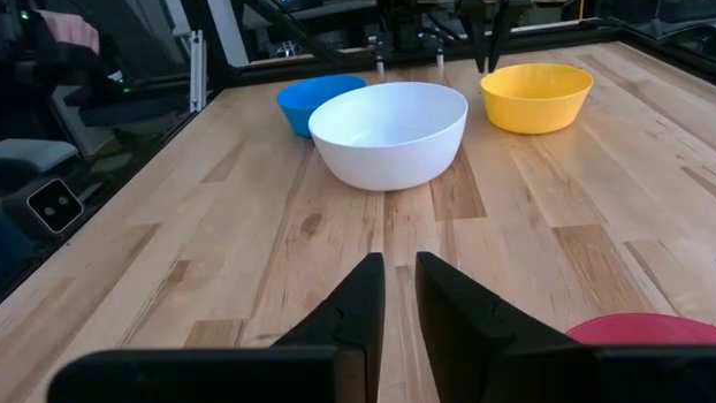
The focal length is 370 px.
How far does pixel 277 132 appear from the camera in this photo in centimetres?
51.5

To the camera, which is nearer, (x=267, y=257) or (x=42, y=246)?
(x=267, y=257)

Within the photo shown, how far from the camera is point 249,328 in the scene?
9.93 inches

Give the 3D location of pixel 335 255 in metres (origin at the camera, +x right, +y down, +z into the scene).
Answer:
(-0.018, 0.043, 0.299)

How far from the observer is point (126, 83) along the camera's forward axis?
77.9cm

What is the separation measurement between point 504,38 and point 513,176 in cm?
18.3

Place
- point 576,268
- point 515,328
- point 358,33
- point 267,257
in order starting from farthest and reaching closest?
1. point 358,33
2. point 267,257
3. point 576,268
4. point 515,328

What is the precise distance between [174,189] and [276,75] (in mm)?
374

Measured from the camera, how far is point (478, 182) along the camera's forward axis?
350 mm

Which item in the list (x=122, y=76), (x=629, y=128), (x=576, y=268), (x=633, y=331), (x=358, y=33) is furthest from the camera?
(x=358, y=33)

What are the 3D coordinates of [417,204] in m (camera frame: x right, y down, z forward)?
(0.054, 0.003, 0.336)

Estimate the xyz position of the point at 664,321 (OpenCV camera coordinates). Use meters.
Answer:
(0.142, 0.056, 0.168)

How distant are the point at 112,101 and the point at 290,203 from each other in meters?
0.640

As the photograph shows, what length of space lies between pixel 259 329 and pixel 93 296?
15.5 centimetres

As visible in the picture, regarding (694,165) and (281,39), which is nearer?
(694,165)

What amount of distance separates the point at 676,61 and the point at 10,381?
791mm

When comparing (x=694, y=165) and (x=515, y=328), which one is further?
(x=694, y=165)

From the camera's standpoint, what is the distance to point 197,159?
0.483 metres

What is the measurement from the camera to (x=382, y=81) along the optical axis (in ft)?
2.102

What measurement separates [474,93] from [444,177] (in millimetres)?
226

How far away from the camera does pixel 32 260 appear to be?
35.0cm

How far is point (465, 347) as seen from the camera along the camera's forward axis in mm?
67

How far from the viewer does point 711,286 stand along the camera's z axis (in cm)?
22.5
